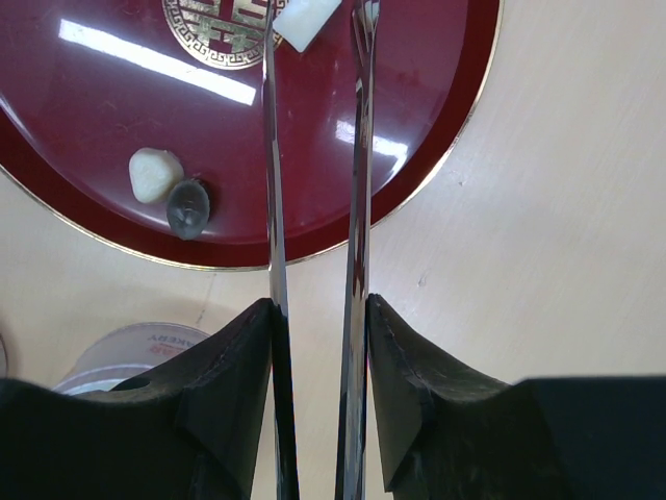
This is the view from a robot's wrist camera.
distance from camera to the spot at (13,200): 0.24 m.
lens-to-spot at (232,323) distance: 0.11 m.
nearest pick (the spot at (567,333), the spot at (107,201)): The spot at (107,201).
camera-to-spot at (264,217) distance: 0.26 m.
